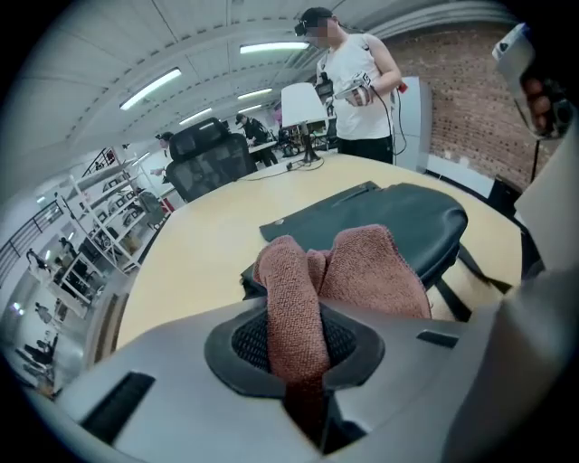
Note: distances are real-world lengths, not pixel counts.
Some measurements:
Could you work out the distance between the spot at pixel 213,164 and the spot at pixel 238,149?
17.4 centimeters
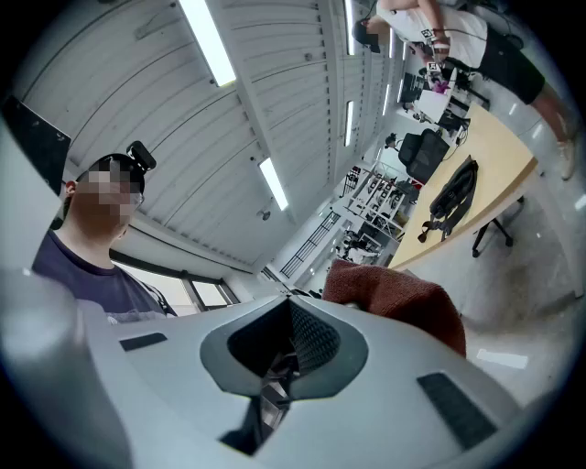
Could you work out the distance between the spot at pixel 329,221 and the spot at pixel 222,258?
334.7 centimeters
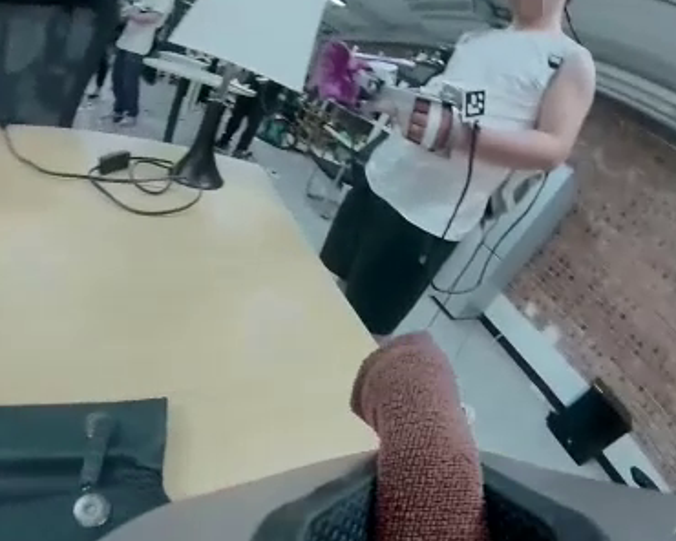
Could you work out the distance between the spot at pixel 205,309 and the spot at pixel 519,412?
208.2 centimeters
